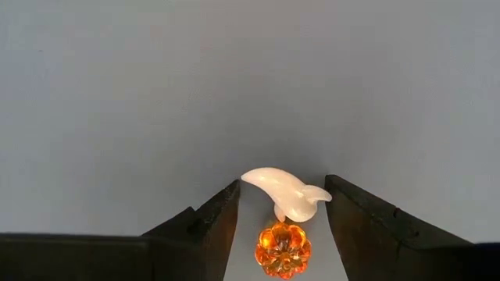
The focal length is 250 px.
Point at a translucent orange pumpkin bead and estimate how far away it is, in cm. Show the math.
Position in the image: (283, 249)
Endpoints: (257, 244), (309, 256)
Size in the image = √((309 − 257)² + (256 − 244)²) = 53 px
Actual size ≈ 2.1 cm
Depth = focal length × actual size ÷ size in the image = 250 × 2.1 ÷ 53 = 9.9 cm
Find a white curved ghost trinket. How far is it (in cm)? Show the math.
Position in the image: (285, 193)
Endpoints: (241, 176), (316, 211)
Size in the image = √((316 − 241)² + (211 − 176)²) = 83 px
Actual size ≈ 3.1 cm
Depth = focal length × actual size ÷ size in the image = 250 × 3.1 ÷ 83 = 9.3 cm
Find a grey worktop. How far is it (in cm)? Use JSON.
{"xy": [233, 86], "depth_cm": 9.8}
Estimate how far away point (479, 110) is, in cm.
10.7
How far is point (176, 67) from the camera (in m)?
0.10
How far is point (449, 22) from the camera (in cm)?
9.9
